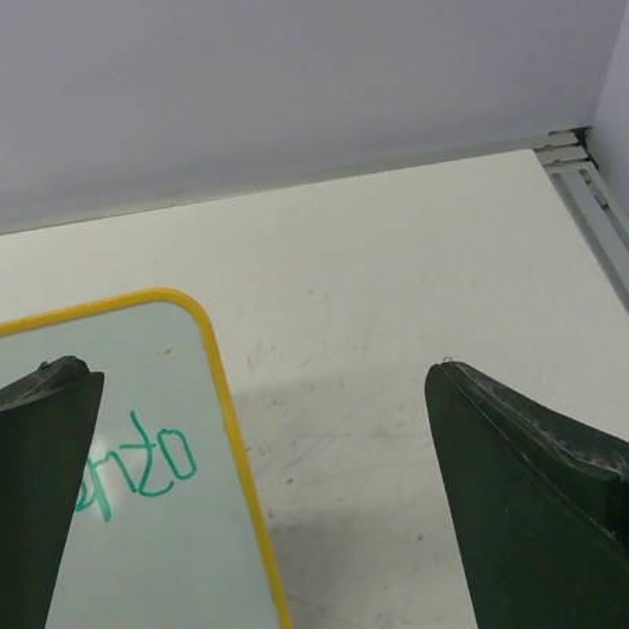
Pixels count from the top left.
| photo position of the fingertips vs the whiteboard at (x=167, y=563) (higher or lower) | Higher |
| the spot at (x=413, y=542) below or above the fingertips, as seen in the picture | Below |
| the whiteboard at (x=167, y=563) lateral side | Left |
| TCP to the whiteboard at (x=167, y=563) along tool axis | 0.6 in |
